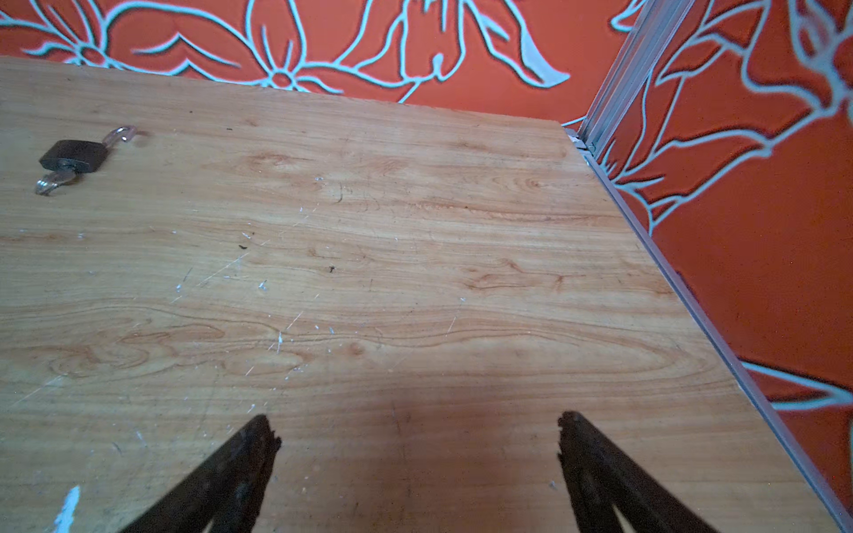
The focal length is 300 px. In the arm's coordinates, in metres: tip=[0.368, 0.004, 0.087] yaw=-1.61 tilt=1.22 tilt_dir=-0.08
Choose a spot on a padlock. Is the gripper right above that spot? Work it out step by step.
Padlock: pixel (72, 158)
Going straight down, the gripper lands at: (397, 475)
Error right in the picture ≈ -0.275 m
Error up in the picture ≈ 0.199 m
Picture right, in the arm's axes = (cos(yaw), sin(yaw)) = (cos(-1.61), sin(-1.61)) = (-0.039, -0.999)
Picture up, in the arm's axes = (-sin(yaw), cos(yaw)) = (0.999, -0.039)
Move = error right × picture right + error up × picture up = -0.275 × (-0.039, -0.999) + 0.199 × (0.999, -0.039) = (0.210, 0.267) m
Target = tip + move = (0.368, 0.004) + (0.210, 0.267) = (0.578, 0.271) m
Distance to move = √(0.210² + 0.267²) = 0.340 m
Lined up (within 0.02 m)? 0.340 ≥ 0.02, so no
